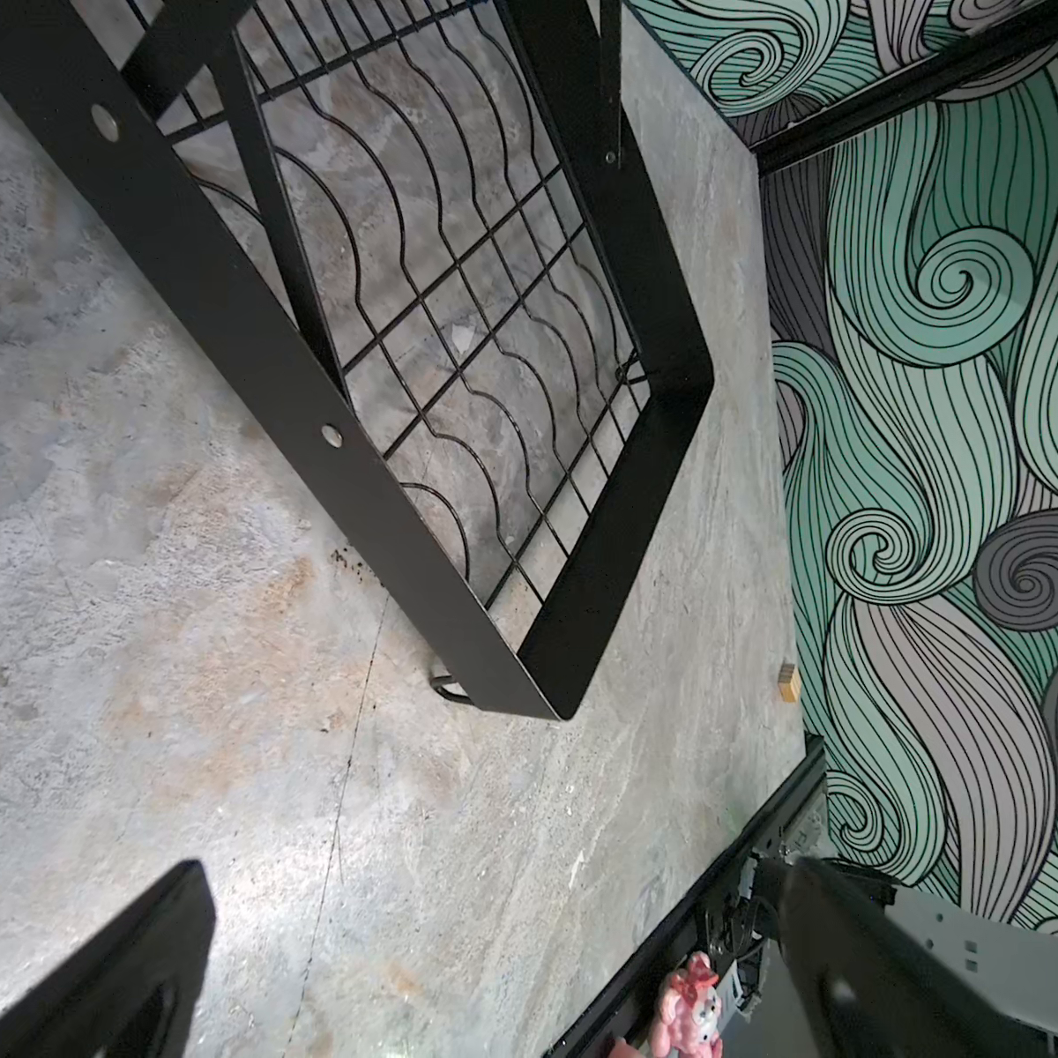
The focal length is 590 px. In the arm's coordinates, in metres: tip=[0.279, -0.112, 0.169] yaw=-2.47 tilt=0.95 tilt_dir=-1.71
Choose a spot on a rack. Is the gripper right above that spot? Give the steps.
Rack: pixel (622, 522)
Spot straight below the gripper: (157, 749)
Error right in the picture ≈ 0.233 m
Error up in the picture ≈ 0.095 m
Picture right, in the arm's axes = (cos(yaw), sin(yaw)) = (cos(-2.47), sin(-2.47)) = (-0.783, -0.622)
Picture up, in the arm's axes = (-sin(yaw), cos(yaw)) = (0.622, -0.783)
Move = error right * picture right + error up * picture up = 0.233 * (-0.783, -0.622) + 0.095 * (0.622, -0.783) = (-0.123, -0.219) m
New position = tip + move = (0.279, -0.112) + (-0.123, -0.219) = (0.156, -0.331) m
Distance to move = sqrt((-0.123)^2 + (-0.219)^2) = 0.251 m
Lined up (within 0.02 m)? 0.251 >= 0.02, so no
